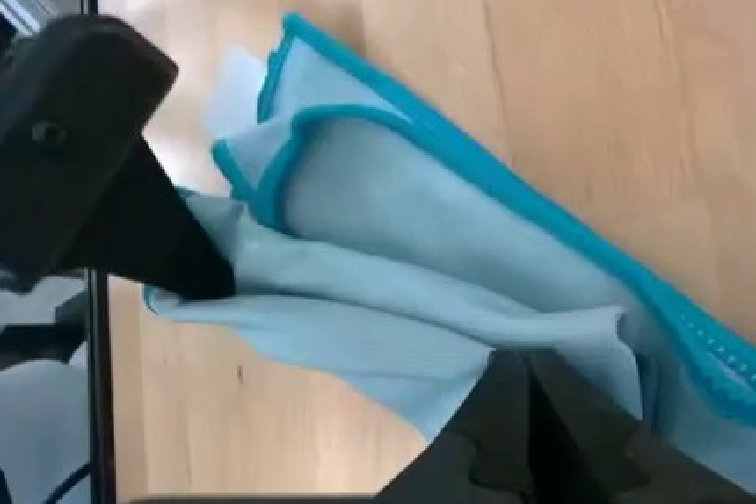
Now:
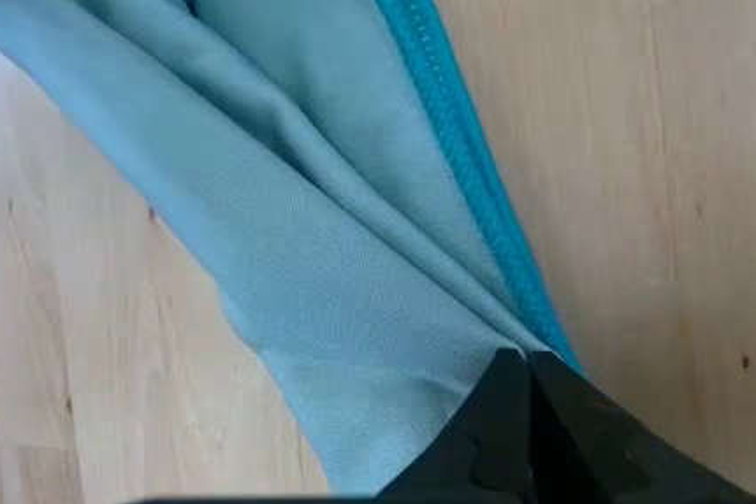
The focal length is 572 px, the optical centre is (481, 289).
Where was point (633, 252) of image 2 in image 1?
hidden
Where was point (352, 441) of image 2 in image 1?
out of view
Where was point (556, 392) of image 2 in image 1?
on the gripper
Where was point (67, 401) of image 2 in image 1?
out of view
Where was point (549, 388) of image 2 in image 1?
on the gripper
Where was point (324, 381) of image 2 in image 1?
out of view
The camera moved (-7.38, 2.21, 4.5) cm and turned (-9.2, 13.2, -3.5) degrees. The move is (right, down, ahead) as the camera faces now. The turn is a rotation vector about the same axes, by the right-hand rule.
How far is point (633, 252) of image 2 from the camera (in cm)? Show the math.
Same point in image 1: hidden, so can't triangulate
Estimated depth: about 10.5 cm
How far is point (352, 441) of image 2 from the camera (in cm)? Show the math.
Same point in image 1: out of view, so can't triangulate
Estimated depth: about 13.0 cm
